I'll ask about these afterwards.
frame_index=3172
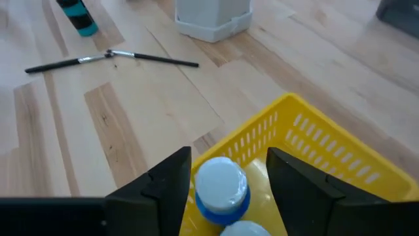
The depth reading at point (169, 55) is 32.1 cm.
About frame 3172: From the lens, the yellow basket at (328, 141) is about 17.8 cm away.
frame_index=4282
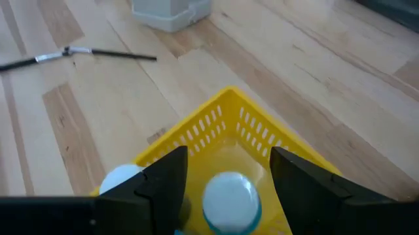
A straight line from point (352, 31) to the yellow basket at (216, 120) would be 22.8 cm long.
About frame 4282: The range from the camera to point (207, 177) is 20.7 cm.
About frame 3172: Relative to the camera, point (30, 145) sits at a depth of 25.4 cm.
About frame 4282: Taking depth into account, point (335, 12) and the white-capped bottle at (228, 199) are 31.8 cm apart.
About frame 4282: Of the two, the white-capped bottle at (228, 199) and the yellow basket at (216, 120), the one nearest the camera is the white-capped bottle.
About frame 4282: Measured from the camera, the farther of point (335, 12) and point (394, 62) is point (335, 12).
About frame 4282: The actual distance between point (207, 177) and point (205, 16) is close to 24.3 cm.
